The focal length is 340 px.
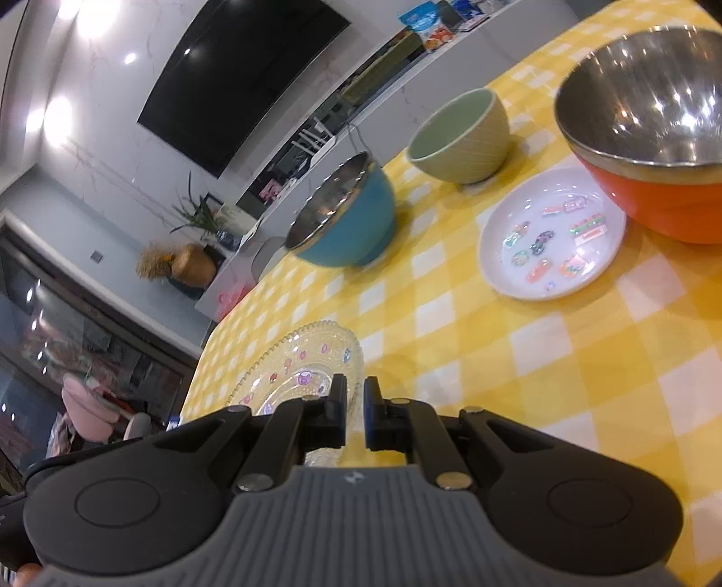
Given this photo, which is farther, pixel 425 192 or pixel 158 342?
pixel 158 342

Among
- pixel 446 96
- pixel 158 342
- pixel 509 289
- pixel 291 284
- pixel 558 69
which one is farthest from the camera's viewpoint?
pixel 158 342

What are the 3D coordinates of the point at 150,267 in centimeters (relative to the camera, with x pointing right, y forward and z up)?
(-153.0, 217.6, 26.9)

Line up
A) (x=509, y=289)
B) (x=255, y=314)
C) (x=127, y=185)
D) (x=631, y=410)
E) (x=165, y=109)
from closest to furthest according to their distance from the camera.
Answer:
(x=631, y=410) < (x=509, y=289) < (x=255, y=314) < (x=165, y=109) < (x=127, y=185)

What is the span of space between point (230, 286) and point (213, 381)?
181.4 centimetres

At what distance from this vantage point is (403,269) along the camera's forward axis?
0.28 metres

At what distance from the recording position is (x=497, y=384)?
15.4cm

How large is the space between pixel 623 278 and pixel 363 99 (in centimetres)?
175.9

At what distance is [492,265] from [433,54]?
153.3cm

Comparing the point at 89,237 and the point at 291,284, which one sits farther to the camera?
the point at 89,237

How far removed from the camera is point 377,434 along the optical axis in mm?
91

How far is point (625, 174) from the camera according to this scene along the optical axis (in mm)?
79

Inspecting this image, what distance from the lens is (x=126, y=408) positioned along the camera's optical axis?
1393 millimetres

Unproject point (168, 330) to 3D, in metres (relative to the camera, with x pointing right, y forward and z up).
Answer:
(-1.479, 2.386, -0.212)

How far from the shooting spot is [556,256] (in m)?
0.16

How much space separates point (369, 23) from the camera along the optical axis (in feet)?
4.00

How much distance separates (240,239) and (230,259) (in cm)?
14.9

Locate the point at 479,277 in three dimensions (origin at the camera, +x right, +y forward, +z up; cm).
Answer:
(7.8, 20.5, 1.7)

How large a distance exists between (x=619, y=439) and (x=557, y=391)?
3.9 centimetres

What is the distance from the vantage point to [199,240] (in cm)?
224.8

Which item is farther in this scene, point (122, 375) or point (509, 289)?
point (122, 375)

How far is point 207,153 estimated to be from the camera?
66.55 inches

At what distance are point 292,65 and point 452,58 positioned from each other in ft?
2.47
